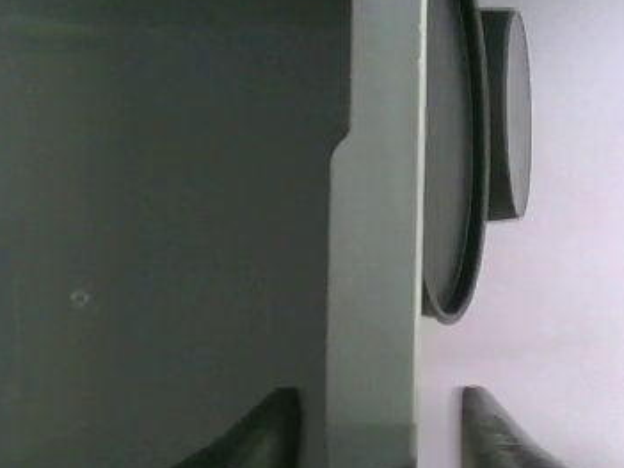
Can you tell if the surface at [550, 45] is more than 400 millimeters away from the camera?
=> yep
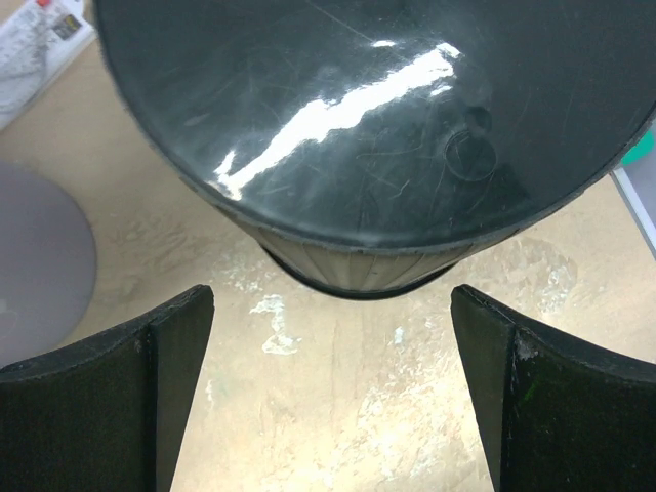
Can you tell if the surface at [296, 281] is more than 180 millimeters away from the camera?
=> yep
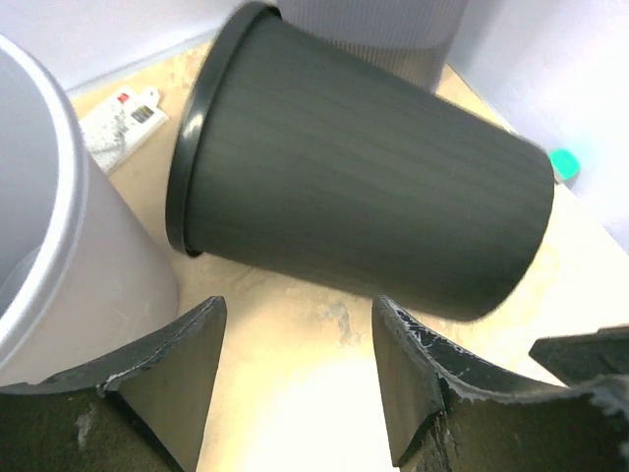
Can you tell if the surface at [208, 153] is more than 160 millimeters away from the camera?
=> yep
